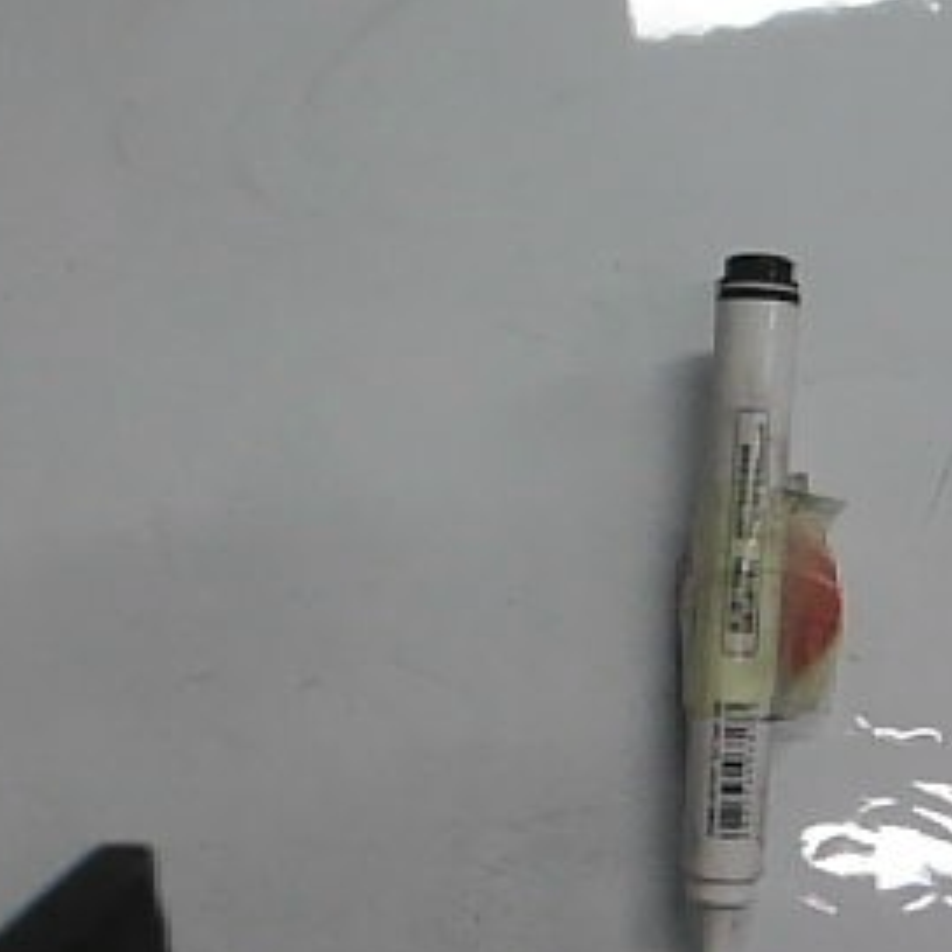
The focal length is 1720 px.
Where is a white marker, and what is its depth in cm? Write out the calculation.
Position in the image: (733, 596)
Endpoints: (685, 635), (780, 641)
Apparent size = √((780 - 685)² + (641 - 635)²) = 95 px
True size ≈ 1.7 cm
Depth = focal length · true size / apparent size = 1720 · 1.7 / 95 = 30.8 cm
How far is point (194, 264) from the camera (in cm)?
34.3
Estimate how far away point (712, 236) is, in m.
0.343
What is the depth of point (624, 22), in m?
0.350
